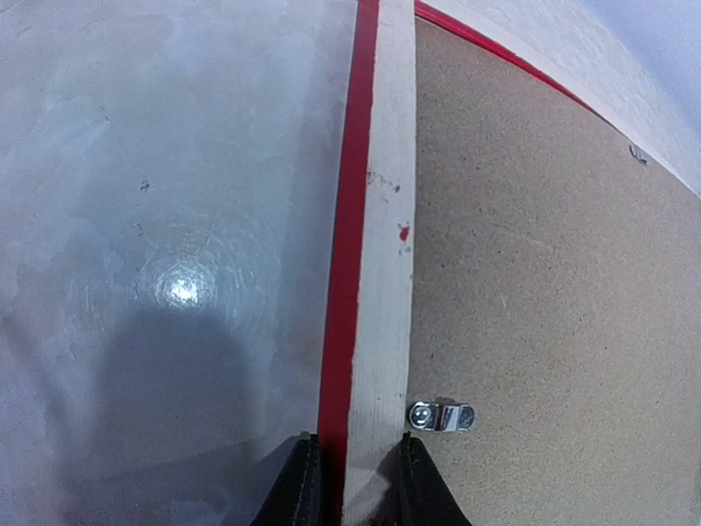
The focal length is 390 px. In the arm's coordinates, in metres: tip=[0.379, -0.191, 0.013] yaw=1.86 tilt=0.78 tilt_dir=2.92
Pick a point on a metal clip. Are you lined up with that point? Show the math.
Metal clip: at (440, 416)
Going straight down, the gripper lands at: (356, 455)
Offset right in the image ≈ 0.027 m
Offset up in the image ≈ 0.008 m
Image right, in the arm's axes = (cos(yaw), sin(yaw)) = (cos(1.86), sin(1.86)) = (-0.285, 0.958)
Image up, in the arm's axes = (-sin(yaw), cos(yaw)) = (-0.958, -0.285)
Move = offset right * image right + offset up * image up = 0.027 * (-0.285, 0.958) + 0.008 * (-0.958, -0.285) = (-0.015, 0.024) m
Goal = tip + move = (0.379, -0.191) + (-0.015, 0.024) = (0.364, -0.167) m
Length of the move = sqrt((-0.015)^2 + 0.024^2) = 0.028 m
Lined up (within 0.02 m)? 0.028 >= 0.02, so no
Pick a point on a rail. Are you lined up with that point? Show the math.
Rail: at (383, 275)
Going straight down, the gripper lands at: (356, 455)
Offset right in the image ≈ 0.004 m
Offset up in the image ≈ 0.047 m
Image right, in the arm's axes = (cos(yaw), sin(yaw)) = (cos(1.86), sin(1.86)) = (-0.285, 0.958)
Image up, in the arm's axes = (-sin(yaw), cos(yaw)) = (-0.958, -0.285)
Move = offset right * image right + offset up * image up = 0.004 * (-0.285, 0.958) + 0.047 * (-0.958, -0.285) = (-0.046, -0.010) m
Goal = tip + move = (0.379, -0.191) + (-0.046, -0.010) = (0.333, -0.201) m
Length of the move = sqrt((-0.046)^2 + (-0.010)^2) = 0.047 m
Lined up (within 0.02 m)? 0.047 >= 0.02, so no
